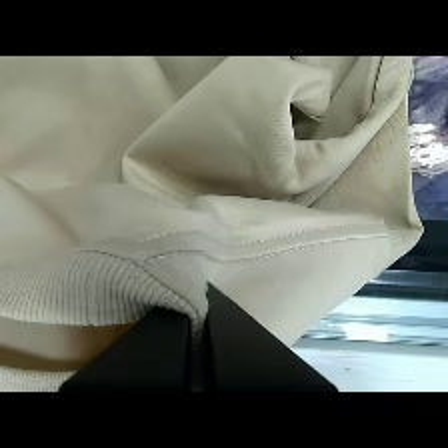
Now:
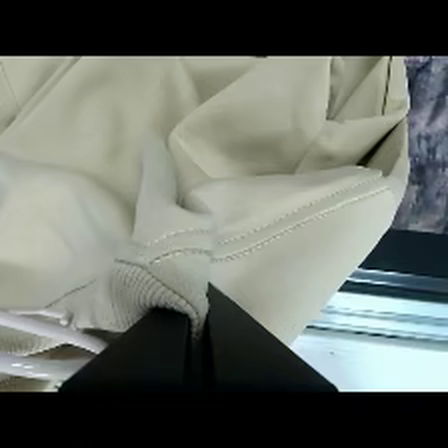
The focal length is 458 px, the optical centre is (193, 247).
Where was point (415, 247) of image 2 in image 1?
[444, 239]
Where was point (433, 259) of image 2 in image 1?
out of view
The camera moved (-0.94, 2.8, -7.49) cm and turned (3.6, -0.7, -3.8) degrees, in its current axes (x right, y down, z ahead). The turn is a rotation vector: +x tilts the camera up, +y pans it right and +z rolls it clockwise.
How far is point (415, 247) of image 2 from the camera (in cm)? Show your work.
In image 1: (444, 239)
Lens distortion: small
With the camera's turn undone = (444, 239) rotated by (-3.6, 0.7, 3.8) degrees = (451, 285)
Parallax in y = 285 - 247 = 38 px
Pixels from centre = 285 - 247 = 38 px
Depth = (focal length × move down - pixels from centre × move ahead) / parallax = (458 × 2.8 - 38 × (-7.49)) / 38 = (1282.4 - (-284.62)) / 38 = 1567.02 / 38 = 41.2 cm
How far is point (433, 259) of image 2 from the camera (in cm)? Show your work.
In image 1: out of view, so can't triangulate
Estimated depth ≈ 41.5 cm
